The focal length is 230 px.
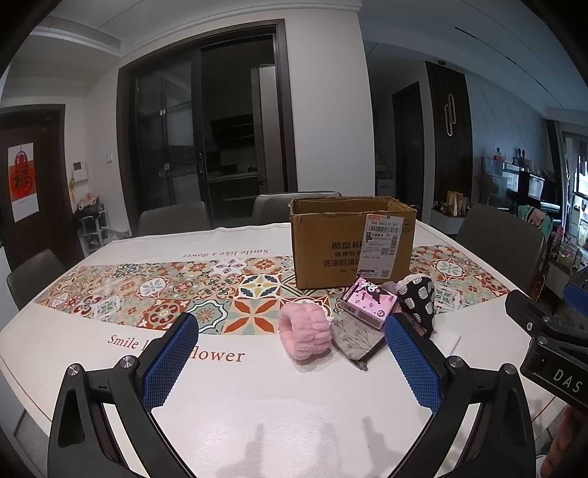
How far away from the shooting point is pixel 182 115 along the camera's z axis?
4.746 ft

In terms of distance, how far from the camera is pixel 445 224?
2040mm

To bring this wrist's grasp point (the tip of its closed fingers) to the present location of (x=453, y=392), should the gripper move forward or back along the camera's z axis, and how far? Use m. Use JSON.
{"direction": "back", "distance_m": 0.083}

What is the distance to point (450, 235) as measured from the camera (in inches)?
81.15

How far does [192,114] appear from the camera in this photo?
4.690 feet

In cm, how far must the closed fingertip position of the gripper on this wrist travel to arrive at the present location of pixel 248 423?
16.9

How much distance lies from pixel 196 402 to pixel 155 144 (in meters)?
2.008

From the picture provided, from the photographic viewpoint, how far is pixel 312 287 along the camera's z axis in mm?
427

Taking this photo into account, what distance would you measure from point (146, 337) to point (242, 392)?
0.209m

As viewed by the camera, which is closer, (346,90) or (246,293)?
(246,293)

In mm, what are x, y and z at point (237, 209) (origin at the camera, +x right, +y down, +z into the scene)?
(-862, -650, 3496)

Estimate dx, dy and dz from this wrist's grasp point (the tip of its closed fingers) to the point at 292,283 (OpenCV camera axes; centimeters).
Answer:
(0.3, 3.3, 32.9)

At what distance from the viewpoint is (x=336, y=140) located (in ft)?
4.734

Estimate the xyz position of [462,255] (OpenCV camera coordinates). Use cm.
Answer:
(47.5, 1.4, 49.9)

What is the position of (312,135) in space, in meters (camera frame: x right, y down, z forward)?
(0.146, -0.805, 1.435)

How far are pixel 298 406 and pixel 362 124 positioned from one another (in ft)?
5.494

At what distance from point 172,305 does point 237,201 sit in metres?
3.234

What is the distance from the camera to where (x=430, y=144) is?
2148 mm

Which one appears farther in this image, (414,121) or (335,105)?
(414,121)

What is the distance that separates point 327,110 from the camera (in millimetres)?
1358

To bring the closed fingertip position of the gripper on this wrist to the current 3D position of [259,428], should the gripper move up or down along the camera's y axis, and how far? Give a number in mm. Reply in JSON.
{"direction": "down", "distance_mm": 153}

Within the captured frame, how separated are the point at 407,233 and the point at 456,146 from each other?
2725 millimetres

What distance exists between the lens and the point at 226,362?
0.273 metres

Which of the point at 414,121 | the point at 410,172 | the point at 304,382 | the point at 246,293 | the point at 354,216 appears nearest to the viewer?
the point at 304,382

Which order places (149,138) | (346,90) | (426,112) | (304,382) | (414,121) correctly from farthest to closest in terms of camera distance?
1. (414,121)
2. (426,112)
3. (149,138)
4. (346,90)
5. (304,382)

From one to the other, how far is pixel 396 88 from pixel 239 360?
386.4cm
